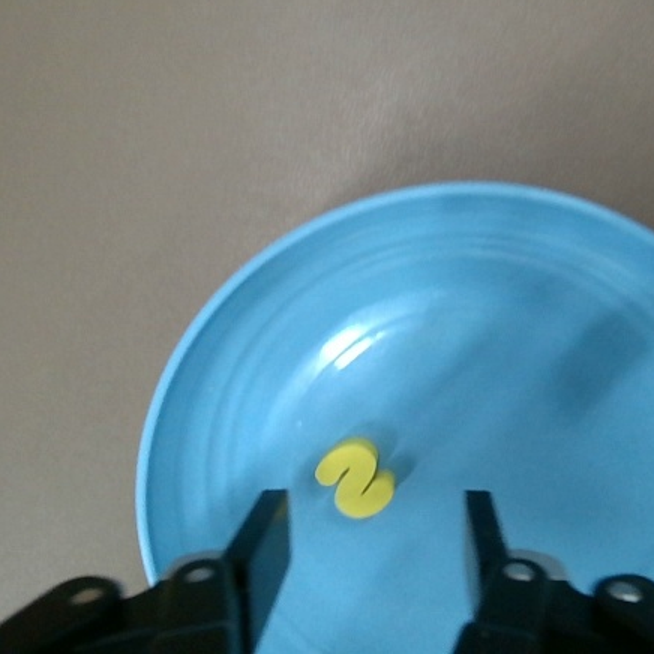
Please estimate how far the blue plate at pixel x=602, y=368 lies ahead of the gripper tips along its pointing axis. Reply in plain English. 0.8 inches forward.
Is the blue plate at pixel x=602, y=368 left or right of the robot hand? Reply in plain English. That's right.
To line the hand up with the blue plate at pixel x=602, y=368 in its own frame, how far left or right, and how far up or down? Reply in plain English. It's 2.7 inches right and 1.6 inches up.
